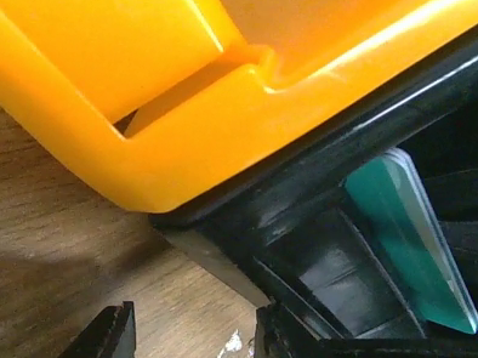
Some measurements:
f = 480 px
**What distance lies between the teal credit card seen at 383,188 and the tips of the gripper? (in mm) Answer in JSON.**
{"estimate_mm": 46}

